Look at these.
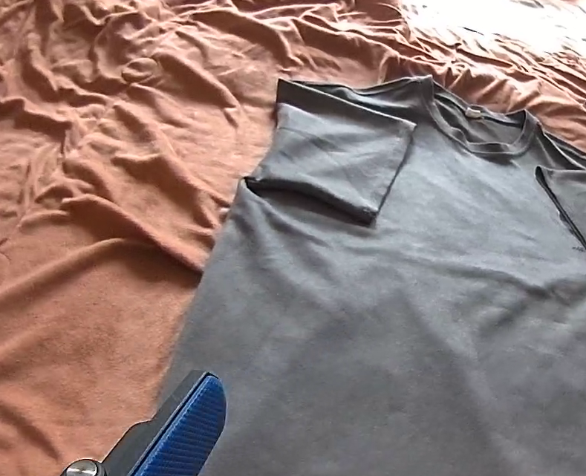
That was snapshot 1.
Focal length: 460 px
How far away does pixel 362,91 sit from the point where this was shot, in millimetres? 629 mm
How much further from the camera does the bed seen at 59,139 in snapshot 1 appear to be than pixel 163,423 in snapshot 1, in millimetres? 410 mm
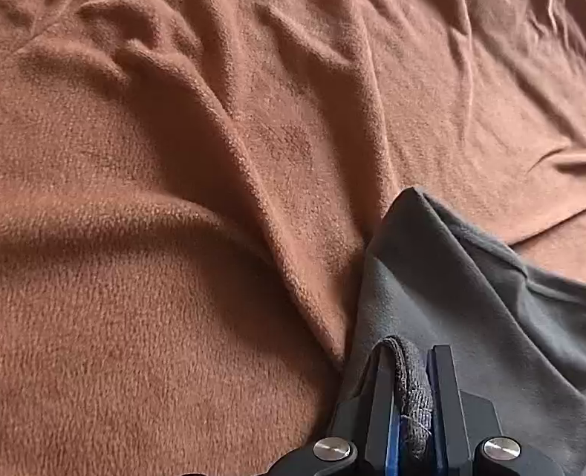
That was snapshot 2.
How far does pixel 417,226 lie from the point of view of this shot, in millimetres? 206 mm
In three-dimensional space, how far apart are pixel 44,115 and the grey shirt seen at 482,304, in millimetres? 225 mm
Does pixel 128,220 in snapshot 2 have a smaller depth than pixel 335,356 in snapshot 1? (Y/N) Y
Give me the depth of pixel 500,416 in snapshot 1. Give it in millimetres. 314 mm
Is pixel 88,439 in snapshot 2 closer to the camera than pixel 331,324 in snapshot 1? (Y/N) Y
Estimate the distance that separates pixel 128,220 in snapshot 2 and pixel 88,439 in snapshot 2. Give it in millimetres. 81 mm
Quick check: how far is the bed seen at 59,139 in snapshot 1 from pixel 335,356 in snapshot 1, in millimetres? 418 mm
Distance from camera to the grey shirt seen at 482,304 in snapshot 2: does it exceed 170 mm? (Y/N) Y
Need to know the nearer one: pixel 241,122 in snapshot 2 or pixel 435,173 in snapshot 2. pixel 241,122 in snapshot 2
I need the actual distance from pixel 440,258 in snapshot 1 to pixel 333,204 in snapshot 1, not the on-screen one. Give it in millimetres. 122 mm
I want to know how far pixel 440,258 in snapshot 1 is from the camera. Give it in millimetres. 431 mm
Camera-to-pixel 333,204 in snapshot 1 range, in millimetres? 467 mm
